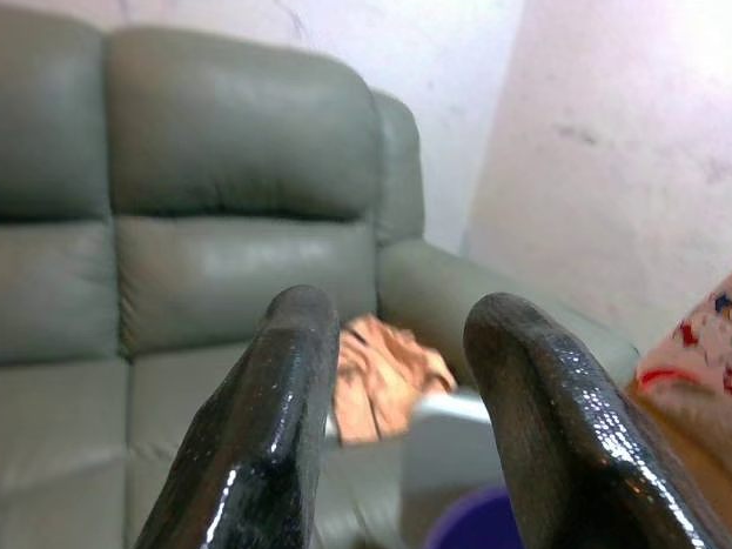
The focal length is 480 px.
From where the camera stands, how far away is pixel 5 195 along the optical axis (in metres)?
0.804

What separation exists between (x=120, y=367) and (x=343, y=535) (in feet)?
1.666

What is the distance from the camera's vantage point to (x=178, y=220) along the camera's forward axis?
0.918 metres

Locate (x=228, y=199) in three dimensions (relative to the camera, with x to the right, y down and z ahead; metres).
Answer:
(-0.272, -0.149, 0.934)

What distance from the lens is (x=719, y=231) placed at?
37.41 inches

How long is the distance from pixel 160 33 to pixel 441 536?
0.946 m

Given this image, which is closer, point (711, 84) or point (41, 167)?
point (41, 167)

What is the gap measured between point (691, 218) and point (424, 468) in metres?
0.858

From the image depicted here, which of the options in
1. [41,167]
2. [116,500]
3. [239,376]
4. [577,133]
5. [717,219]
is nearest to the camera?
[239,376]

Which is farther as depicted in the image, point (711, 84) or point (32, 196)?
point (711, 84)

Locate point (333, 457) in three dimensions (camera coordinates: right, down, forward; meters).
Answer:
(-0.050, 0.273, 0.707)

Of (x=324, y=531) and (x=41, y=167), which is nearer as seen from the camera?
(x=324, y=531)

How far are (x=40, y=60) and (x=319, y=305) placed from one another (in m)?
0.973

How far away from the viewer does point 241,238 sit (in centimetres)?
94.8

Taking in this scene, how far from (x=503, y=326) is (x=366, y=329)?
0.886 m

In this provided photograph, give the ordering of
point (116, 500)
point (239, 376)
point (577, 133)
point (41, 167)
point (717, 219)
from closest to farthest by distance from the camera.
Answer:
point (239, 376) < point (116, 500) < point (41, 167) < point (717, 219) < point (577, 133)

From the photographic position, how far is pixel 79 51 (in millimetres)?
834

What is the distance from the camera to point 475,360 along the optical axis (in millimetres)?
99

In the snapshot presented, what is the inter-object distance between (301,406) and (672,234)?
47.09 inches

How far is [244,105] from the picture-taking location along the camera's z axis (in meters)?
0.890

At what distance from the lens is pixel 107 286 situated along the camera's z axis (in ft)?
2.832

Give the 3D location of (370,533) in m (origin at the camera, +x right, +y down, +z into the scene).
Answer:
(0.006, 0.329, 0.602)

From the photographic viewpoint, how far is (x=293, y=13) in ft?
3.764
